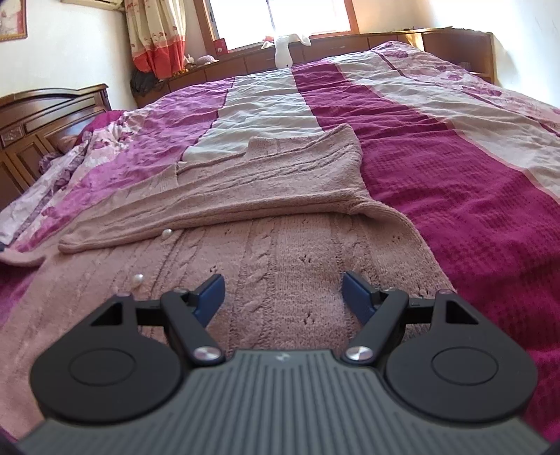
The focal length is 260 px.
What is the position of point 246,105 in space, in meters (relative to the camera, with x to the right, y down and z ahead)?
(-0.114, -0.341, 0.745)

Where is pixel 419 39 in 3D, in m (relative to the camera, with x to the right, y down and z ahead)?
(1.104, -1.444, 1.547)

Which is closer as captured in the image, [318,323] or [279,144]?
[318,323]

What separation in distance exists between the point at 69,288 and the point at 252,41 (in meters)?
2.832

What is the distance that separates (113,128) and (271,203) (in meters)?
1.249

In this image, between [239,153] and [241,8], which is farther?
[241,8]

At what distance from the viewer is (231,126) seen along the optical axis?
0.643m

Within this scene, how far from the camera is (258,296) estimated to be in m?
0.158

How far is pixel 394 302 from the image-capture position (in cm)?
8.1

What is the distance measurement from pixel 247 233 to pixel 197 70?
2.366 m

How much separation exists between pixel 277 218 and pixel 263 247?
0.040 metres

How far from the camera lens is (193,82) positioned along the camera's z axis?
2.063m

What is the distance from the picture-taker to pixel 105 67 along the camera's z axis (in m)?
1.627

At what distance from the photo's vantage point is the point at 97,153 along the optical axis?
78.0cm

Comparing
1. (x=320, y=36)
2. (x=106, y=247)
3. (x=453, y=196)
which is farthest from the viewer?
(x=320, y=36)

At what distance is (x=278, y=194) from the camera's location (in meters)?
0.257

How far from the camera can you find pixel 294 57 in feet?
6.391

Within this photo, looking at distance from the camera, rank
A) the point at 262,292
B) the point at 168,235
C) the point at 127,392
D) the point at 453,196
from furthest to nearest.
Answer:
the point at 168,235 → the point at 453,196 → the point at 262,292 → the point at 127,392

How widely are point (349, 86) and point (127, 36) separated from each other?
8.868ft

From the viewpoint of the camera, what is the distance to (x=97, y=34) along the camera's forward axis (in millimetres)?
1429

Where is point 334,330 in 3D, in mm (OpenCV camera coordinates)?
(27, 61, 128)

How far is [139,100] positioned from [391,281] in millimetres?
2748

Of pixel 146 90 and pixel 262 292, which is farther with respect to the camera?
pixel 146 90
